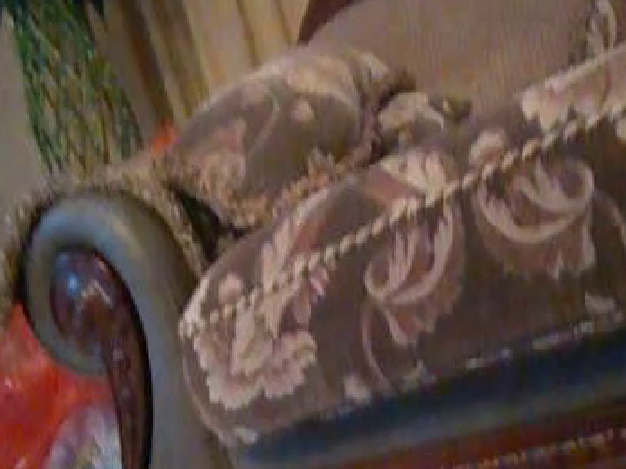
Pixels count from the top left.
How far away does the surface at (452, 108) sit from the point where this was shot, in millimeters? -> 1401 mm
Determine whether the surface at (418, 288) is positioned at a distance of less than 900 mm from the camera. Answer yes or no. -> Yes
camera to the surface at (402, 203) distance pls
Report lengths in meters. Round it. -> 0.72 m
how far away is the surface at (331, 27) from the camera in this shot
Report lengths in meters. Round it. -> 1.70 m
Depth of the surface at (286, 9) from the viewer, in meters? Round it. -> 2.39 m
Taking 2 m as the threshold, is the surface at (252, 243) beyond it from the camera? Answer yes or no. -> No
